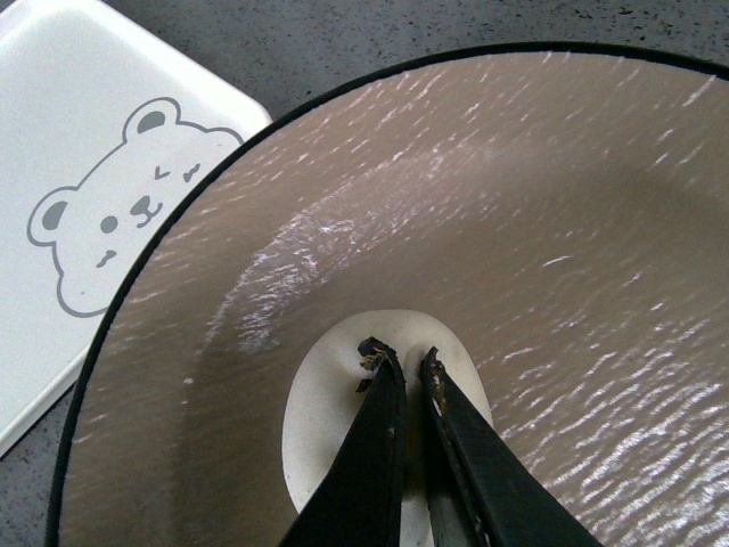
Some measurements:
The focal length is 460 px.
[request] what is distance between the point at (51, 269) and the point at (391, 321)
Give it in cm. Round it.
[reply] 20 centimetres.
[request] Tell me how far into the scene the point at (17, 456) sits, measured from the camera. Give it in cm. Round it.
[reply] 19 centimetres.
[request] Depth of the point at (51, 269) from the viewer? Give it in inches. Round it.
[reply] 9 inches.
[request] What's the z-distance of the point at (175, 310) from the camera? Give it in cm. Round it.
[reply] 14 centimetres.
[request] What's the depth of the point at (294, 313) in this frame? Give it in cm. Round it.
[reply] 14 centimetres.
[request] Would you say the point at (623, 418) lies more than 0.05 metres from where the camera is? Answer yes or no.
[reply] Yes.
